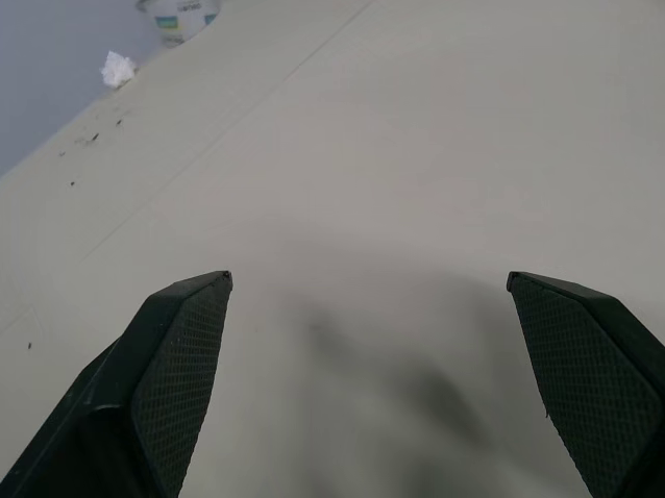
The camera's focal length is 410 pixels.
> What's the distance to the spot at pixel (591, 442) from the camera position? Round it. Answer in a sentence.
It's 7cm away.
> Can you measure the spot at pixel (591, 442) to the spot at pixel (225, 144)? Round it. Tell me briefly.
25cm or so.
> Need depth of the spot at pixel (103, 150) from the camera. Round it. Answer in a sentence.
It's 39cm away.
